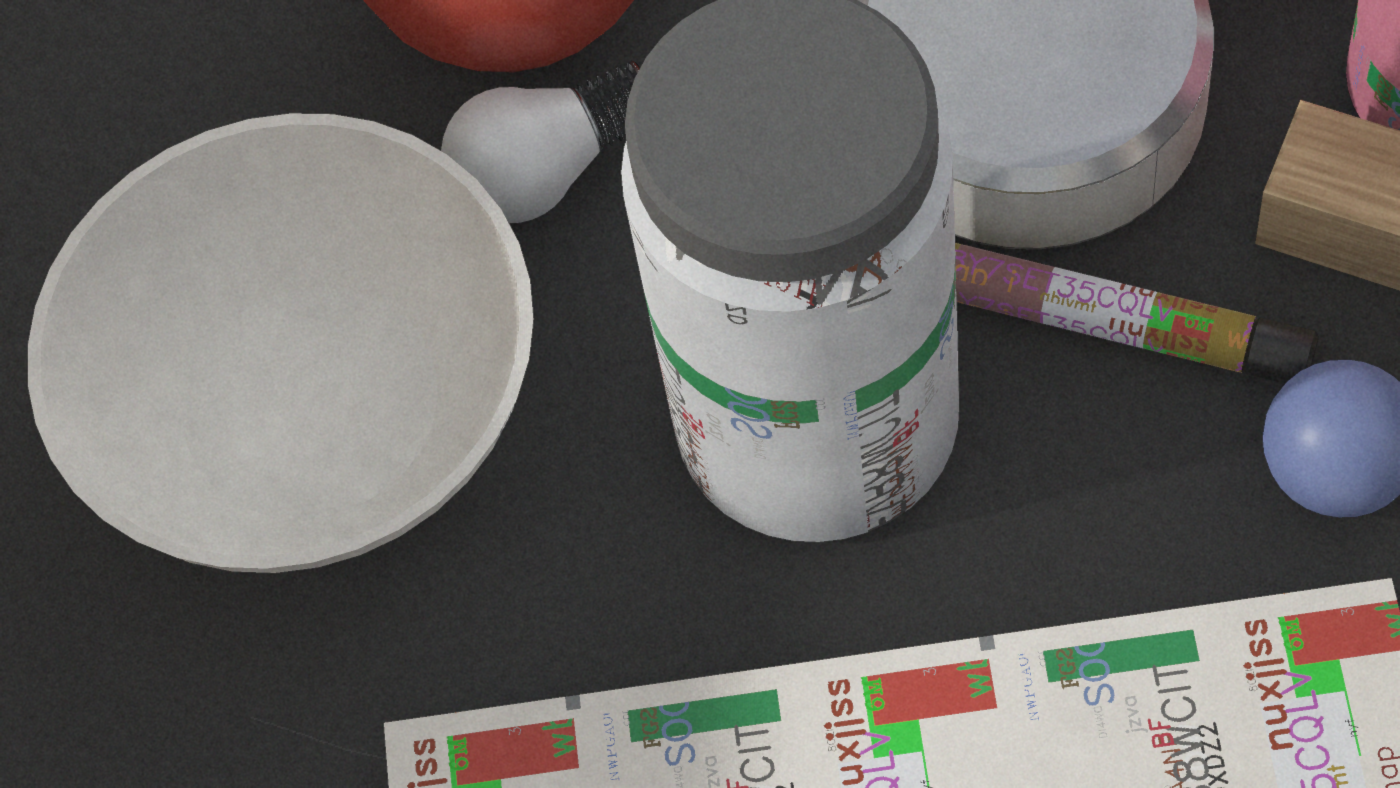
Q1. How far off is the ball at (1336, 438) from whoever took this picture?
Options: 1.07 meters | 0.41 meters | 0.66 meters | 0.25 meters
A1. 0.66 meters

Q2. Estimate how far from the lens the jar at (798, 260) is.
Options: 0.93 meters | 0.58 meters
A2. 0.58 meters

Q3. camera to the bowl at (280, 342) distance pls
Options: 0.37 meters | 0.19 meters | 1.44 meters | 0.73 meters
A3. 0.73 meters

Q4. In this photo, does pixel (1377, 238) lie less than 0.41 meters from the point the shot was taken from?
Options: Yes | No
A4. No

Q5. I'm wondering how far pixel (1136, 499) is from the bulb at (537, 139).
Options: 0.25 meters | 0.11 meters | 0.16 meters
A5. 0.16 meters

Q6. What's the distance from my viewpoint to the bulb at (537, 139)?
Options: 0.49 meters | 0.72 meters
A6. 0.72 meters

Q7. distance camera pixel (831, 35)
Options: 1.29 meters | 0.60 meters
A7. 0.60 meters

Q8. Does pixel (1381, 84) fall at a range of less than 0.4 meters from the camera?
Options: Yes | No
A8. No

